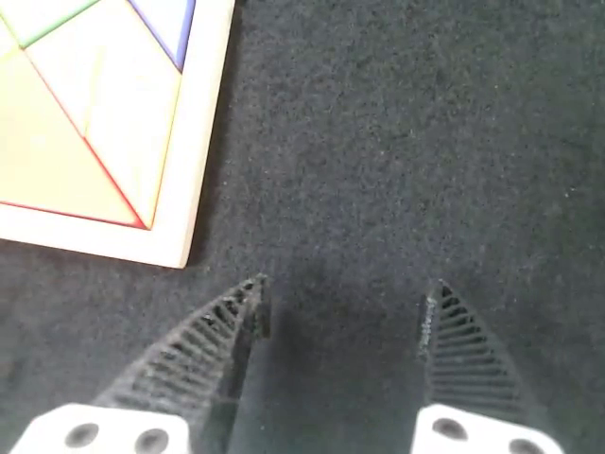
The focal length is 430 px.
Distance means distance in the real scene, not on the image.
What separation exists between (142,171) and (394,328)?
0.095m

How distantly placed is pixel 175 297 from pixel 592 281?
0.441 feet

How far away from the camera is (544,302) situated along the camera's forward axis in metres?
0.138

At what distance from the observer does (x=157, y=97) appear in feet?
0.455

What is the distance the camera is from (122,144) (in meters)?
0.139

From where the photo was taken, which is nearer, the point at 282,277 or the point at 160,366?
the point at 160,366

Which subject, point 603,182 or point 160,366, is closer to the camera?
point 160,366

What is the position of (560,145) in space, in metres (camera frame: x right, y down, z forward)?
(0.087, -0.025, 0.142)

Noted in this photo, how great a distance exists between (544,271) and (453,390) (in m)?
0.073

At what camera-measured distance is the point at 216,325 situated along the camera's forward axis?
4.08 inches

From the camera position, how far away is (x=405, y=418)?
0.445ft

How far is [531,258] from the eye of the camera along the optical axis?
0.458 ft

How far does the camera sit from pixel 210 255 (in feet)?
0.460

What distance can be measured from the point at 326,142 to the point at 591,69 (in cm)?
9.3

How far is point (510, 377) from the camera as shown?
0.088 meters

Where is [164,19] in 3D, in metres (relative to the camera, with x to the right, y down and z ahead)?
(-0.044, -0.066, 0.141)

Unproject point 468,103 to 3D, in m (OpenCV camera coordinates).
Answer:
(0.057, -0.039, 0.144)

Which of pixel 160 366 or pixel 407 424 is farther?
pixel 407 424

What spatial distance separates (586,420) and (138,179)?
0.531ft

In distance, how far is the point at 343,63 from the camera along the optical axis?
0.145 meters

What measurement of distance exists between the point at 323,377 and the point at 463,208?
0.233ft
